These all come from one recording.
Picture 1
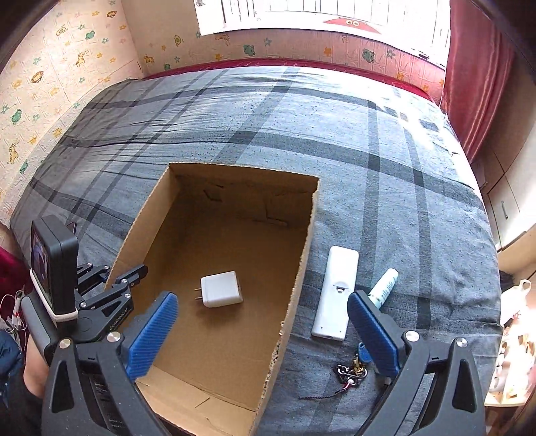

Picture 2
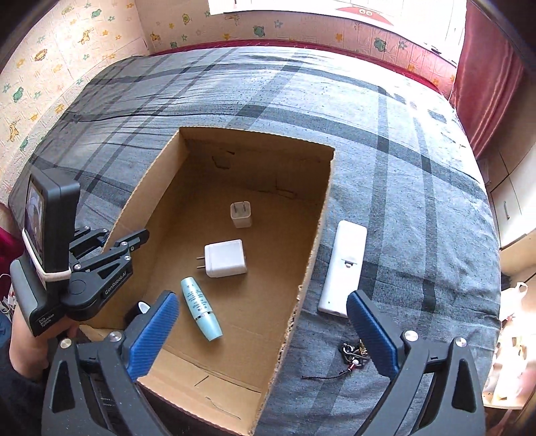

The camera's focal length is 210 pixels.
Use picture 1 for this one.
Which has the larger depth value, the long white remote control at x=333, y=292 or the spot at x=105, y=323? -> the long white remote control at x=333, y=292
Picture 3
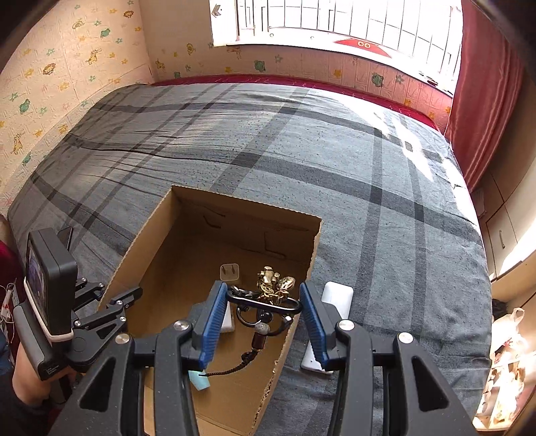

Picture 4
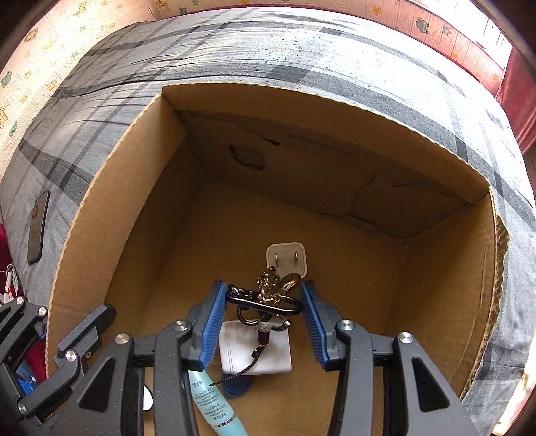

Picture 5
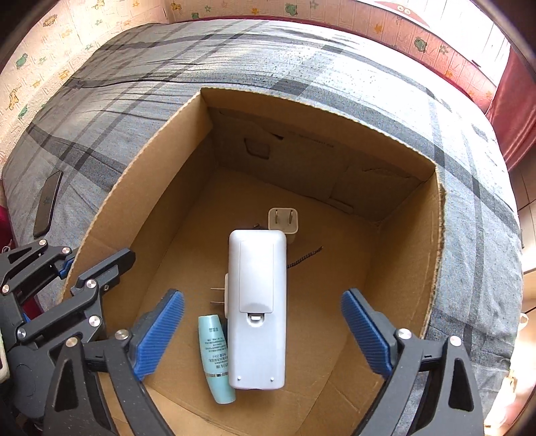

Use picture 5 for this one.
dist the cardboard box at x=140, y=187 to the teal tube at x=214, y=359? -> 15.2 cm
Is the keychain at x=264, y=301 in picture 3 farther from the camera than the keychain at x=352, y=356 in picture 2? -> no
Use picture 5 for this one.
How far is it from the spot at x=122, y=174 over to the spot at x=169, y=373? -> 19.5 cm
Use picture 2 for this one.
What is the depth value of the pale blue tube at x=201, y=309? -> 22.9 cm
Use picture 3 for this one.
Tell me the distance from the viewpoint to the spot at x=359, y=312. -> 26.9 cm
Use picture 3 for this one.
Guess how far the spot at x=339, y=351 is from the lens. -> 6.7 cm
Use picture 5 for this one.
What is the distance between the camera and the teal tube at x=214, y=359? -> 15.0 cm
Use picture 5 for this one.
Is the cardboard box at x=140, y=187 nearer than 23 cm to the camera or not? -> yes
